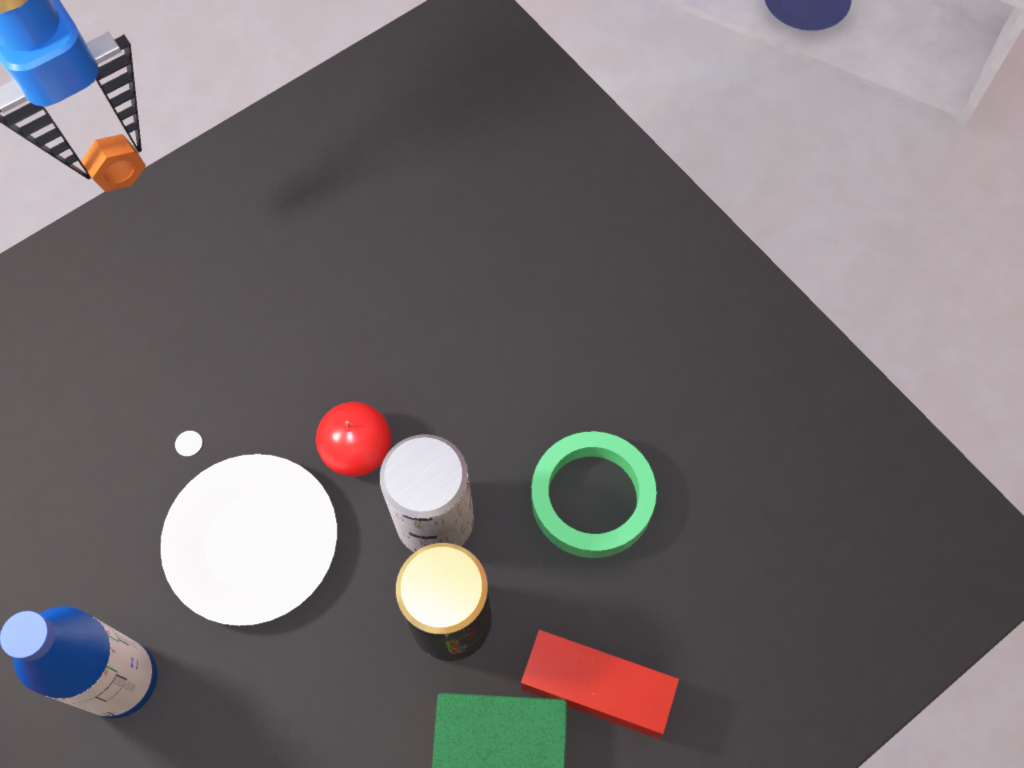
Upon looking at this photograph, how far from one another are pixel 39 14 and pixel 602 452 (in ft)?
1.762

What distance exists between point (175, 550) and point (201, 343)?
0.197 meters

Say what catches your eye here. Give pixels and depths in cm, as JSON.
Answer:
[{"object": "plate", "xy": [248, 539], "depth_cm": 93.9}, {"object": "can", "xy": [427, 492], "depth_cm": 83.0}]

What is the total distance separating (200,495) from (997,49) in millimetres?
1663

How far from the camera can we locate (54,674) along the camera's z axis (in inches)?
29.66

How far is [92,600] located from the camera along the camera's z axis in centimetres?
92.4

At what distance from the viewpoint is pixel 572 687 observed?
33.74 inches

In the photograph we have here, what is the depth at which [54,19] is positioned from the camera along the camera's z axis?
0.730m

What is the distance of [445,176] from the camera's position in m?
1.085

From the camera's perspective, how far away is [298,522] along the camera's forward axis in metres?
0.944

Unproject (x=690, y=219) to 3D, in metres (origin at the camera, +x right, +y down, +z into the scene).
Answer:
(0.169, -0.156, 1.063)

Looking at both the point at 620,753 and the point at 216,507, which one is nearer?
the point at 620,753

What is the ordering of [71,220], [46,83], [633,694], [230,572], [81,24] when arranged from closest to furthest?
1. [46,83]
2. [633,694]
3. [230,572]
4. [71,220]
5. [81,24]

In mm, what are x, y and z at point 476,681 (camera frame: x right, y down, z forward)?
(-28, 237, 895)

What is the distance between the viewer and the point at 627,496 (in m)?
0.955

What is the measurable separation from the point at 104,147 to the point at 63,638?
0.373 m

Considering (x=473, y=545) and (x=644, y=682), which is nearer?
(x=644, y=682)

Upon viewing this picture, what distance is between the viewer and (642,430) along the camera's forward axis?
97.9 cm
